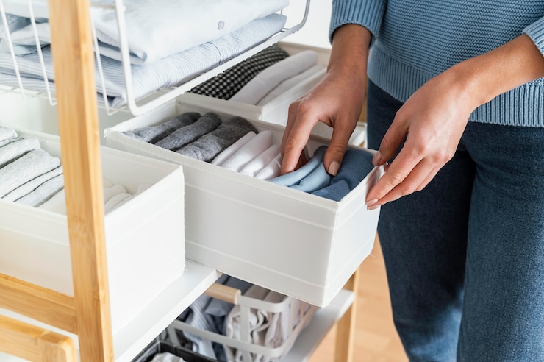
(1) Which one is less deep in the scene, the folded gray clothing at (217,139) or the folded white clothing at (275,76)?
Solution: the folded gray clothing
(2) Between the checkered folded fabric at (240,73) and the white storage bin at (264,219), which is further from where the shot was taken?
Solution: the checkered folded fabric
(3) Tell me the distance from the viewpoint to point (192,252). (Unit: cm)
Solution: around 118 cm
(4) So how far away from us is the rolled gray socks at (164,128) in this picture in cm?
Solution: around 125 cm
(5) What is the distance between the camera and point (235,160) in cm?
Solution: around 117 cm
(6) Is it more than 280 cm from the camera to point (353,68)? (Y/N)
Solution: N
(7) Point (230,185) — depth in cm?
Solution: around 110 cm
